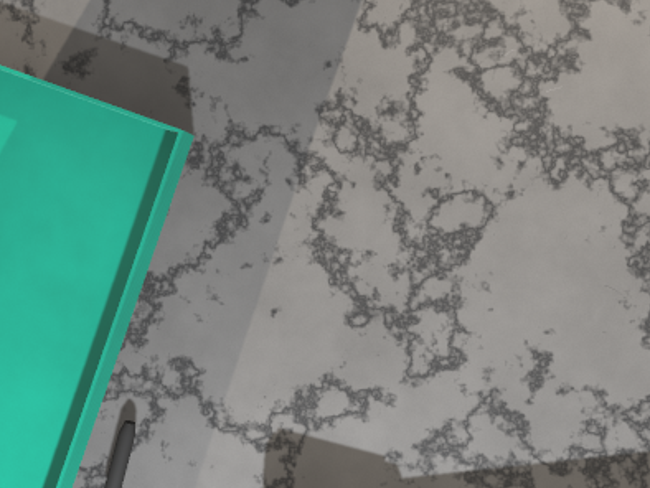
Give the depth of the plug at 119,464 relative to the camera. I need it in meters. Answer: about 0.435 metres
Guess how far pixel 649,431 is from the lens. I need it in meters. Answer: about 0.403 metres
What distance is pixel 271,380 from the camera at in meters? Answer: about 0.432 metres
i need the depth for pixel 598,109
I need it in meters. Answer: about 0.409 metres
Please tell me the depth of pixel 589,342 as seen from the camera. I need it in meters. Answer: about 0.408 metres
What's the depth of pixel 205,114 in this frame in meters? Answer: about 0.439 metres
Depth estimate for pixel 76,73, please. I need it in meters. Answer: about 0.451 metres
